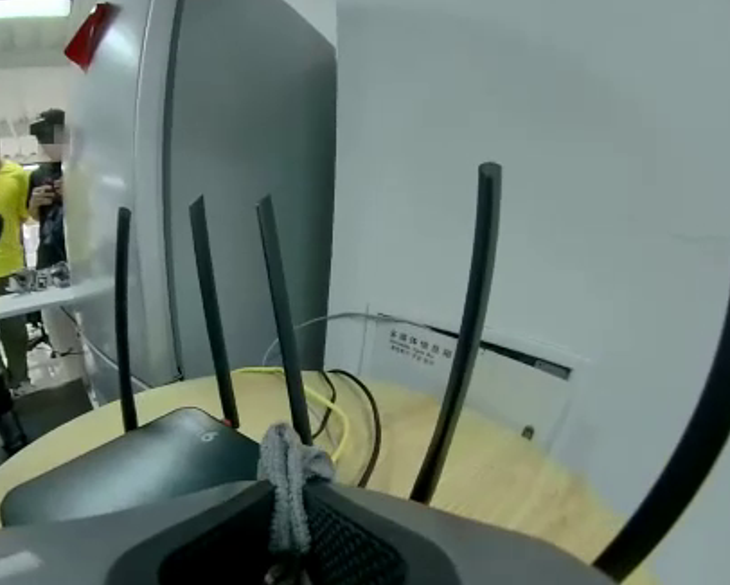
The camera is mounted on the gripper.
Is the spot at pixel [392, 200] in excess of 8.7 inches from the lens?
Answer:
Yes
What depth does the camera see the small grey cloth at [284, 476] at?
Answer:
~3.4 inches
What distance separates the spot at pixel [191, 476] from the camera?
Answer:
~4.5 inches
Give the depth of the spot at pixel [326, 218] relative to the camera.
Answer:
~28.2 inches
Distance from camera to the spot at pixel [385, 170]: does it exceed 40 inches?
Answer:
No
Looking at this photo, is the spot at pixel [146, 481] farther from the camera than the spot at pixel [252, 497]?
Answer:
Yes
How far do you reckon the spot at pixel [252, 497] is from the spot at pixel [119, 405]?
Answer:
~11.2 inches
